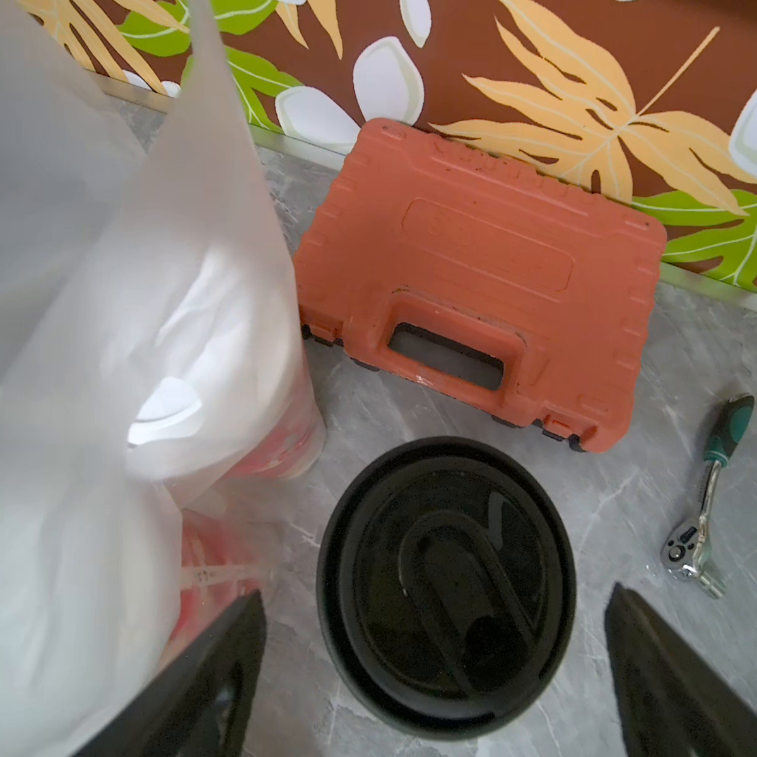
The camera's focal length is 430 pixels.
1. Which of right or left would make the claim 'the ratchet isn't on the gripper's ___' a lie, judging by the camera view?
Right.
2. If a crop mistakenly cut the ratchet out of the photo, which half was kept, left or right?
Left.
